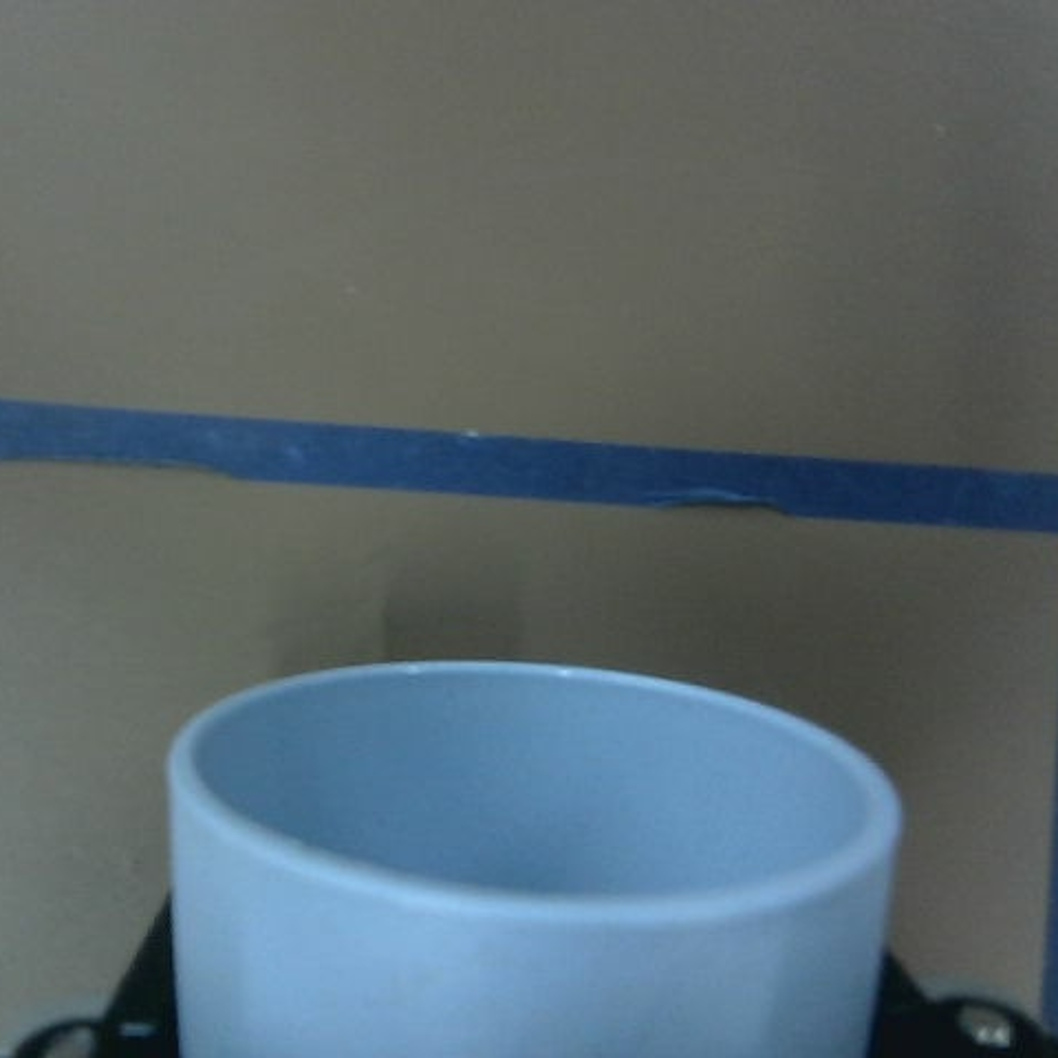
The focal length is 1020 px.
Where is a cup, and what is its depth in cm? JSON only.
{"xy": [439, 858], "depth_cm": 14.6}
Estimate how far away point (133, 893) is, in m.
0.16
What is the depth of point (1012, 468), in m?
0.17
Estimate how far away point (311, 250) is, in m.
0.17
